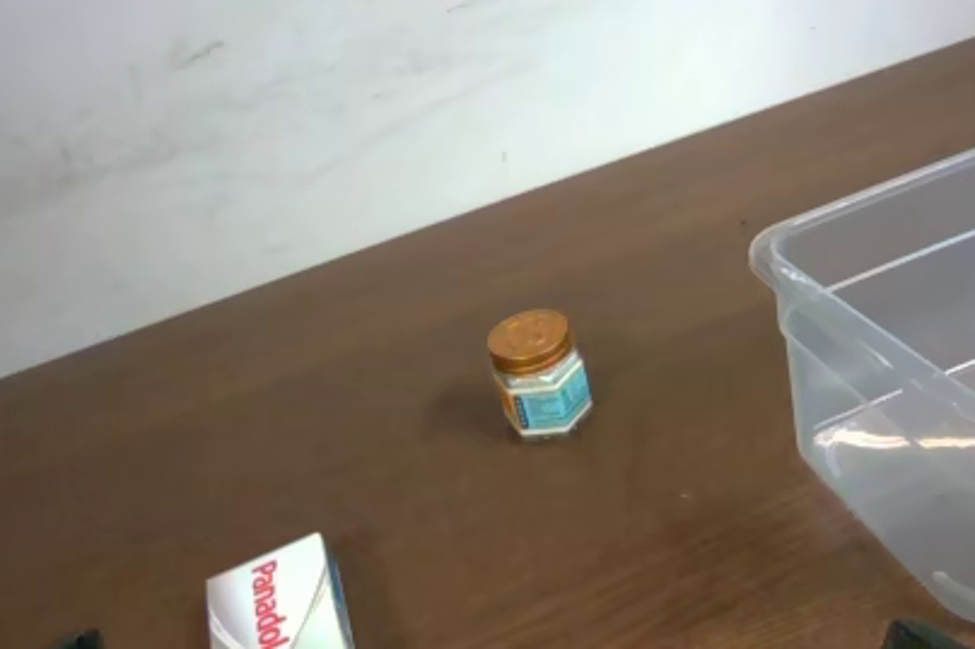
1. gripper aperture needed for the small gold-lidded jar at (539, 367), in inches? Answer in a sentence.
For the small gold-lidded jar at (539, 367), the width is 1.6 in.
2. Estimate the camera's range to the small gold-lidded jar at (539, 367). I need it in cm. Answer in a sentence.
The small gold-lidded jar at (539, 367) is at a depth of 36.1 cm.
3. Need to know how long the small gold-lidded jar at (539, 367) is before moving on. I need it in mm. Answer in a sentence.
Physically, the small gold-lidded jar at (539, 367) is about 60 mm in length.
